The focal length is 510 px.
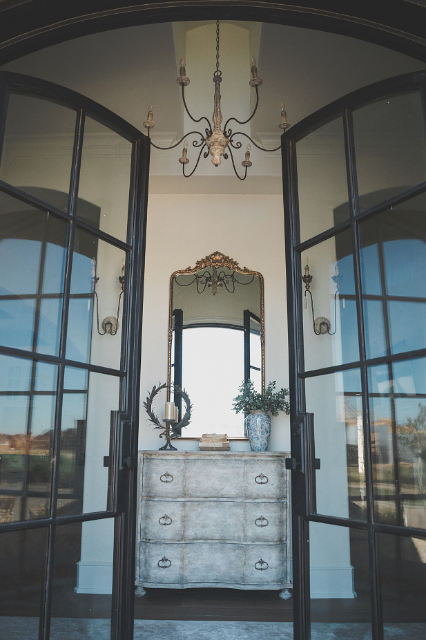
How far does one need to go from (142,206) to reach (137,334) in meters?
0.66

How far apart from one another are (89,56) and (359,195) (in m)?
1.81

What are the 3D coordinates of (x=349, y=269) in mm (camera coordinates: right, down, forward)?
(602, -223, 2261)

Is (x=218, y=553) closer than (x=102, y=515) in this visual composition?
No

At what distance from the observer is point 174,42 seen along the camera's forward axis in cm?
297

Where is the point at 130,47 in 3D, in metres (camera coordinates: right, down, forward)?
(-0.48, -1.57, 2.98)

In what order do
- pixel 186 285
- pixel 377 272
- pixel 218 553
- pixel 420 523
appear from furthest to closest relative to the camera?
pixel 186 285 → pixel 218 553 → pixel 377 272 → pixel 420 523

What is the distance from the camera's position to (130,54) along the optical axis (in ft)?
9.90

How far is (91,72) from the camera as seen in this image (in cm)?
308

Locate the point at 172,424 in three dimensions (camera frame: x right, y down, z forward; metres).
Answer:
(-0.34, 0.88, 4.31)

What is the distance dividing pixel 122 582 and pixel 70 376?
0.95 m

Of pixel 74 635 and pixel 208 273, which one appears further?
pixel 208 273

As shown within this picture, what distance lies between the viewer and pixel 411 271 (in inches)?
79.3

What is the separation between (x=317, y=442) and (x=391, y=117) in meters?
1.44

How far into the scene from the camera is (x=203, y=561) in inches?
145

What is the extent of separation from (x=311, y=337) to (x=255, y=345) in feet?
6.83

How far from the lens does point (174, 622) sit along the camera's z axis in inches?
125

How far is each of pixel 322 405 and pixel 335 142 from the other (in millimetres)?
1223

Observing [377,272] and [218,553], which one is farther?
[218,553]

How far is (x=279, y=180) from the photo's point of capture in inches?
167

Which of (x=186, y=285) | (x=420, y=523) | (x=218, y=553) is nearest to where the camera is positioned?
(x=420, y=523)

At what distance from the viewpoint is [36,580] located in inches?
75.1

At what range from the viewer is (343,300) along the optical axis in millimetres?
2288
